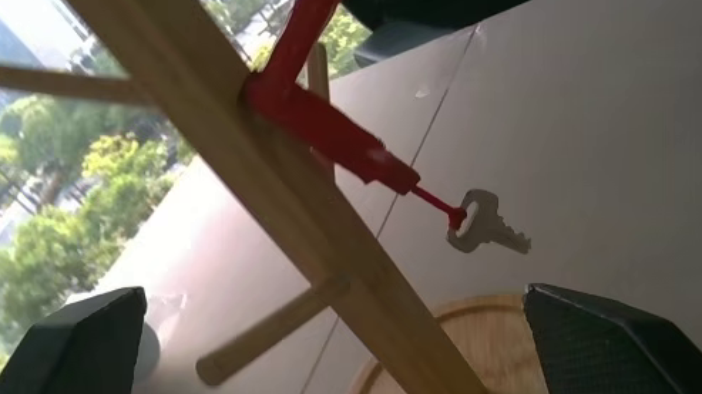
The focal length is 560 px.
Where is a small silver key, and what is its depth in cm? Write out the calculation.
Location: (486, 228)
Edges: (489, 243), (490, 193)
Size in the image = sqrt((490 - 489)**2 + (243 - 193)**2) = 50 px
Actual size ~ 1.7 cm
Distance = focal length * actual size / size in the image = 560 * 1.7 / 50 = 19.0 cm
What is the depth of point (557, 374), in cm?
9.2
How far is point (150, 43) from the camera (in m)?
0.146
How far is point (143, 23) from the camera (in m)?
0.144
